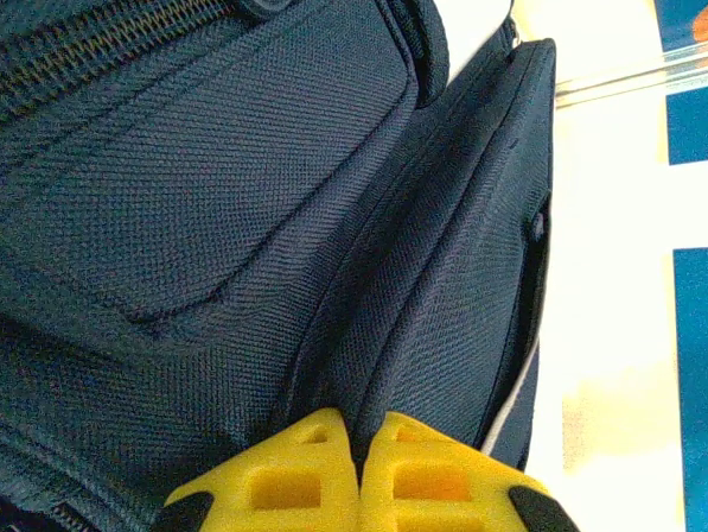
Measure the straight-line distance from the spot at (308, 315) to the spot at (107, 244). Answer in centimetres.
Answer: 5.4
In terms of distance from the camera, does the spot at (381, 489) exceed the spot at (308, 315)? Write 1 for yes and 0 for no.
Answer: 0
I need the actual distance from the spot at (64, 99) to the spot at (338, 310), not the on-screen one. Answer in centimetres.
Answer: 7.5
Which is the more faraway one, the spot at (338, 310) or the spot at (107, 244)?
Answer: spot at (338, 310)
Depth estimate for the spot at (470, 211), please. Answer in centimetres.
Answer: 13.0
